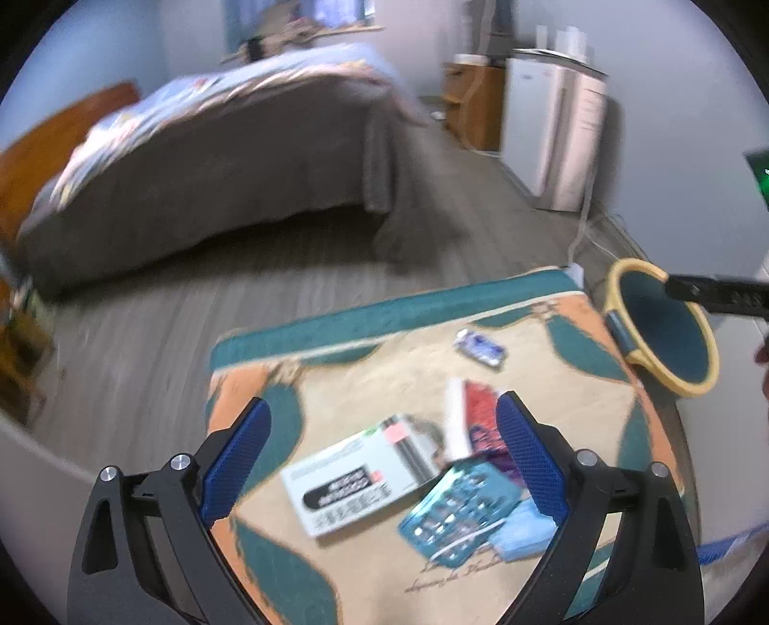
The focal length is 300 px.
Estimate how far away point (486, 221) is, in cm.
90.1
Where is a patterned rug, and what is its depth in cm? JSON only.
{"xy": [337, 332], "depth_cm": 34.0}
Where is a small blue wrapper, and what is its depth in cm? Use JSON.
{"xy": [481, 349], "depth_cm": 31.4}
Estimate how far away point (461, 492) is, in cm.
21.4
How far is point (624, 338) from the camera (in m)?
0.28
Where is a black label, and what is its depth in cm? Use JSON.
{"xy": [361, 476], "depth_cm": 22.9}
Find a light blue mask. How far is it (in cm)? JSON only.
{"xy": [522, 531], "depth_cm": 18.3}
